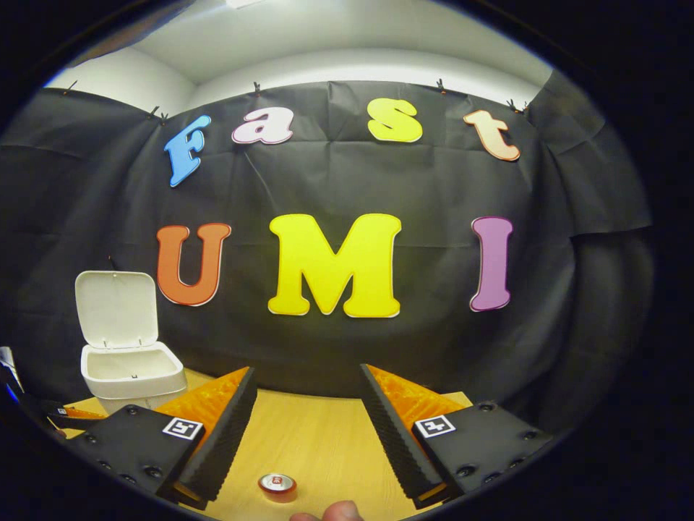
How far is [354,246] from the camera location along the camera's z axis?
25.29 inches

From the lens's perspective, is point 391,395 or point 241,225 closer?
point 391,395

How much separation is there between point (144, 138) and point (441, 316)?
1.543 meters

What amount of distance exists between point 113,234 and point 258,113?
81.4cm

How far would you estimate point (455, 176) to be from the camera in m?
0.681

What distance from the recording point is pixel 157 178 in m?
0.658

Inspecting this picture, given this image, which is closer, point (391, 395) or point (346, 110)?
point (391, 395)

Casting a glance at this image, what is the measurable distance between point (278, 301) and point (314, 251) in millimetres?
191

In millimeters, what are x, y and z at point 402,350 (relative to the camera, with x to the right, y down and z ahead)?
(171, 295, 623)

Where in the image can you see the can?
(277, 486)

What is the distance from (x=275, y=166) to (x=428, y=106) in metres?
0.701

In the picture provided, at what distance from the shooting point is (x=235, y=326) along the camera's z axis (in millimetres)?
620

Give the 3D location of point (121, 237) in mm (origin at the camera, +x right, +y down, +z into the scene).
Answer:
(-865, -113, 574)

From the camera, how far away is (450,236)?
64.9 centimetres

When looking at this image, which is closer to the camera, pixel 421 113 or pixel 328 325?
pixel 328 325

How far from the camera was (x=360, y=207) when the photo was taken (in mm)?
661

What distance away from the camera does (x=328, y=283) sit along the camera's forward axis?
629 mm

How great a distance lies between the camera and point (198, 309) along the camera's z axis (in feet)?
2.037
